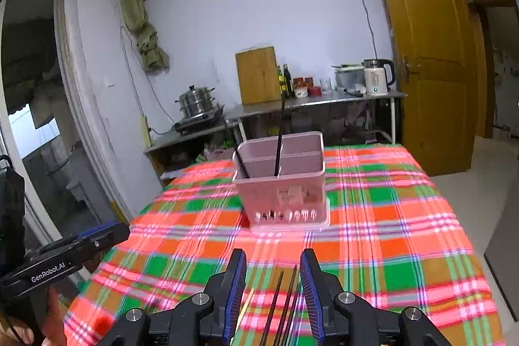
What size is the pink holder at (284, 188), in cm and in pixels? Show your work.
Real span: about 16.2 cm
Edges: (277, 135), (282, 228)
Apparent span = sqrt((282 - 277)^2 + (228 - 135)^2) = 93 px
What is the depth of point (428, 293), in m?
0.220
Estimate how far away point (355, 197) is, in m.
0.423
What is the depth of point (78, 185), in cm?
183.8
